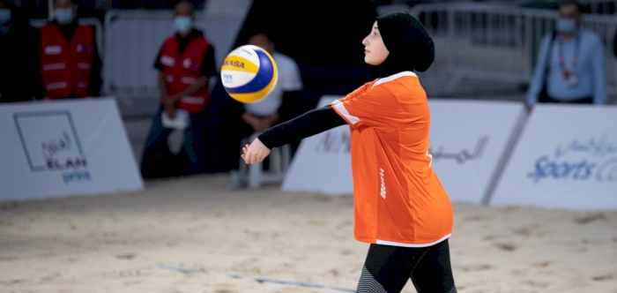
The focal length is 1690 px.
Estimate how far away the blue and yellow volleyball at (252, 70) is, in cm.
847.7
